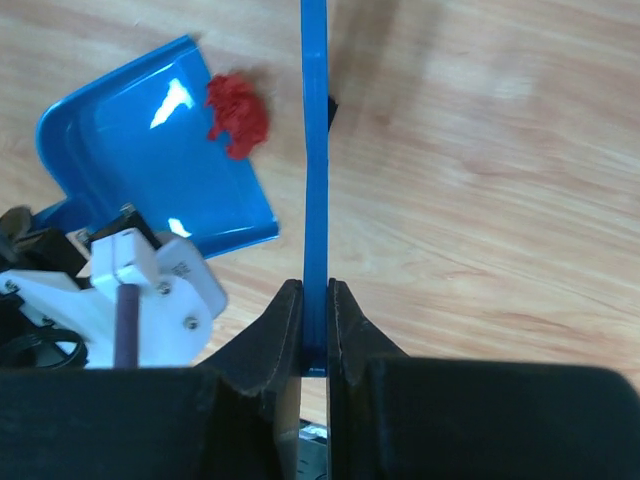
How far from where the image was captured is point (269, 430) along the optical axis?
0.069 metres

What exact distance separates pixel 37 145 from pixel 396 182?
21.8cm

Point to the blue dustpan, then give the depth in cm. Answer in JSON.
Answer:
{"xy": [149, 159], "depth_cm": 27.0}

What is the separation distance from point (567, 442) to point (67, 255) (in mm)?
200

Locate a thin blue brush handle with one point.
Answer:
[314, 150]

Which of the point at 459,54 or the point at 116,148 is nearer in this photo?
the point at 459,54

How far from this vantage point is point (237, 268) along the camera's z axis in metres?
0.301

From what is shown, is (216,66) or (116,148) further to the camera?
(116,148)

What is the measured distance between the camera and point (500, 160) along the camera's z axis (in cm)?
23.5

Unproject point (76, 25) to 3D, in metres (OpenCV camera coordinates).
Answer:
(-0.139, -0.122, 0.239)

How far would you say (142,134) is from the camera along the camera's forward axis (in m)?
0.262

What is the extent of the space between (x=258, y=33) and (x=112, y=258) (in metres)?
0.151

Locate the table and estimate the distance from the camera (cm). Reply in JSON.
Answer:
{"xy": [543, 199], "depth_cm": 24.2}

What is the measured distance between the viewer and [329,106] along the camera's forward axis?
23.7 cm

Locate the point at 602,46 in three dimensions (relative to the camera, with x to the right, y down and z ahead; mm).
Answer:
(133, -91, 202)

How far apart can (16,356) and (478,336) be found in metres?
0.263

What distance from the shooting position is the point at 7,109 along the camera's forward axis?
0.273m

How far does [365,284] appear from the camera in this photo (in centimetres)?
28.9

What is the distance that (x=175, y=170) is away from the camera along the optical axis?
0.889 ft

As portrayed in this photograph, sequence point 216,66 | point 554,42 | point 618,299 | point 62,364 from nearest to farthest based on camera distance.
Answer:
point 62,364 < point 554,42 < point 216,66 < point 618,299
